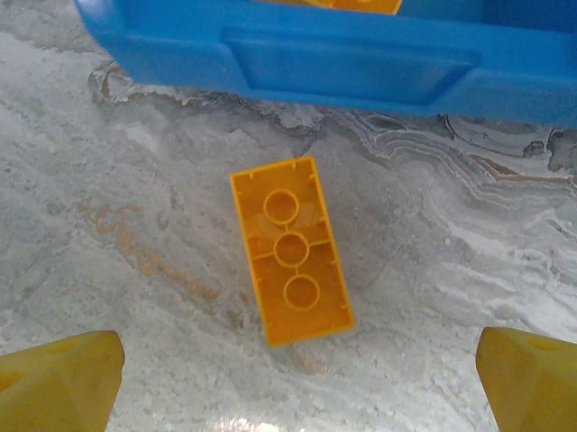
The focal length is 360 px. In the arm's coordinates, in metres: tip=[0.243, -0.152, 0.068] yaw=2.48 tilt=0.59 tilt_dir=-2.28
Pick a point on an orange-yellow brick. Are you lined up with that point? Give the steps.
Orange-yellow brick: pixel (290, 249)
Where the gripper would land: (294, 329)
Error right in the picture ≈ -0.001 m
Error up in the picture ≈ 0.029 m
Picture right, in the arm's axes = (cos(yaw), sin(yaw)) = (cos(2.48), sin(2.48)) = (-0.789, 0.614)
Picture up, in the arm's axes = (-sin(yaw), cos(yaw)) = (-0.614, -0.789)
Move = error right × picture right + error up × picture up = -0.001 × (-0.789, 0.614) + 0.029 × (-0.614, -0.789) = (-0.017, -0.023) m
Target = tip + move = (0.243, -0.152) + (-0.017, -0.023) = (0.226, -0.175) m
Length of the move = √((-0.017)² + (-0.023)²) = 0.029 m
Lined up (within 0.02 m)? 0.029 ≥ 0.02, so no
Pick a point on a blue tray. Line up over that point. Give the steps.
Blue tray: pixel (297, 54)
Where the gripper would land: (294, 329)
Error right in the picture ≈ 0.001 m
Error up in the picture ≈ 0.085 m
Picture right, in the arm's axes = (cos(yaw), sin(yaw)) = (cos(2.48), sin(2.48)) = (-0.789, 0.614)
Picture up, in the arm's axes = (-sin(yaw), cos(yaw)) = (-0.614, -0.789)
Move = error right × picture right + error up × picture up = 0.001 × (-0.789, 0.614) + 0.085 × (-0.614, -0.789) = (-0.053, -0.066) m
Target = tip + move = (0.243, -0.152) + (-0.053, -0.066) = (0.190, -0.218) m
Length of the move = √((-0.053)² + (-0.066)²) = 0.085 m
Lined up before the move (within 0.02 m)? 0.085 ≥ 0.02, so no
